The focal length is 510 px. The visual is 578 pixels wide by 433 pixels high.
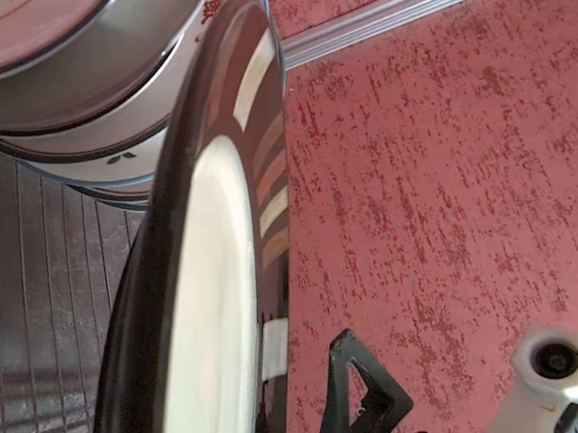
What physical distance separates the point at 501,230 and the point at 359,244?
0.16 m

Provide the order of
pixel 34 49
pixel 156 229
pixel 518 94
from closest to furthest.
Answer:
pixel 156 229 < pixel 34 49 < pixel 518 94

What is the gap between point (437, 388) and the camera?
0.73 metres

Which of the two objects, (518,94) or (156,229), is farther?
(518,94)

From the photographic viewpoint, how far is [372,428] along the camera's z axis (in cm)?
31.2

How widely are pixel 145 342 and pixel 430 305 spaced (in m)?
0.72

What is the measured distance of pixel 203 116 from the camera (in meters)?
0.09

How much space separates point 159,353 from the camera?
70mm

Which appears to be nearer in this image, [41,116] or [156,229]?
[156,229]

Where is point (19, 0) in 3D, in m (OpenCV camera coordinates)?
(-0.122, -0.094, 0.211)

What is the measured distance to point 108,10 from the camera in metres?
0.21

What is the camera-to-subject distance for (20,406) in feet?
0.97

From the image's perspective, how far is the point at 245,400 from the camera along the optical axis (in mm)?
221

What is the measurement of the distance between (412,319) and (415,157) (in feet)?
0.69

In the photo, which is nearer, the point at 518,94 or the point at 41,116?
the point at 41,116

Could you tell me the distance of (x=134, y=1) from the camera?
21.6 cm

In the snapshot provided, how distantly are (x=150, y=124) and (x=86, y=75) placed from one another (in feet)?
0.22

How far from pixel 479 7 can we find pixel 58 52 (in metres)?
0.76

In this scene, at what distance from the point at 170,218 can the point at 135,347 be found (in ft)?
0.06

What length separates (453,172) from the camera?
795 mm

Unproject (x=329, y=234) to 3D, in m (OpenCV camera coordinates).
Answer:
(0.045, 0.025, 0.798)

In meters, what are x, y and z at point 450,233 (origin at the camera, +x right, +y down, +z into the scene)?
(0.192, 0.022, 0.776)

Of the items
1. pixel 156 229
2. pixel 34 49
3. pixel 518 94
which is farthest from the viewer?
pixel 518 94
